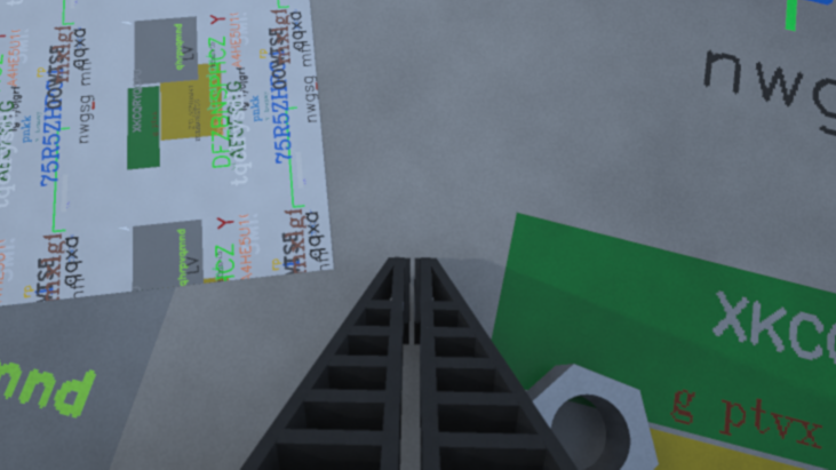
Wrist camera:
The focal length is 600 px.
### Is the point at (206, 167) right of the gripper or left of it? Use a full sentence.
To line up with the point at (206, 167), the gripper must shift left.

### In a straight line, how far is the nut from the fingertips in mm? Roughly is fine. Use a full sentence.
Measured from the fingertips, the nut is 54 millimeters away.

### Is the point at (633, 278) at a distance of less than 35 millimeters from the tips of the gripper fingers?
nope

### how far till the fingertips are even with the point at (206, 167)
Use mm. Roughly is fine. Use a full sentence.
The approach depth from the fingertips to the point at (206, 167) is about 22 millimeters.

